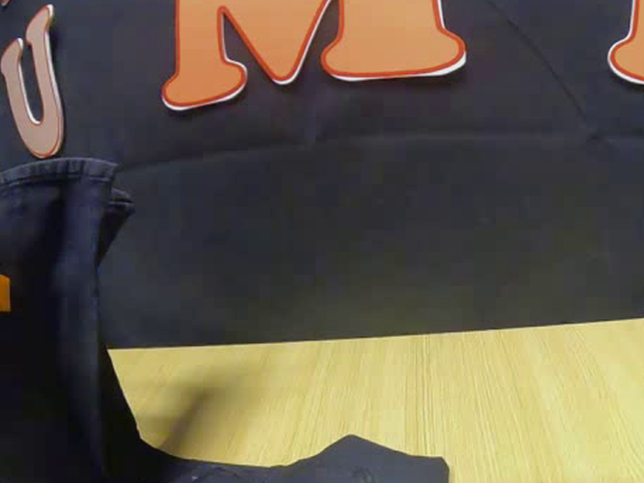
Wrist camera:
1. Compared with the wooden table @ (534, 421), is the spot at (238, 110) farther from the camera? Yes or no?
Yes.
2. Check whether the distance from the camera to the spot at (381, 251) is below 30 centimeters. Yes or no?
No.
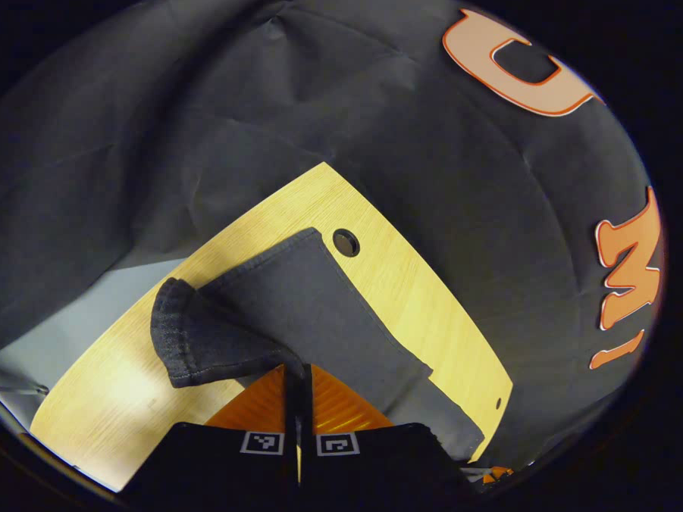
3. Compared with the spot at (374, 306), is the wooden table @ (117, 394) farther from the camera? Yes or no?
No.
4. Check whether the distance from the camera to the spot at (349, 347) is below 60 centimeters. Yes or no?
Yes.
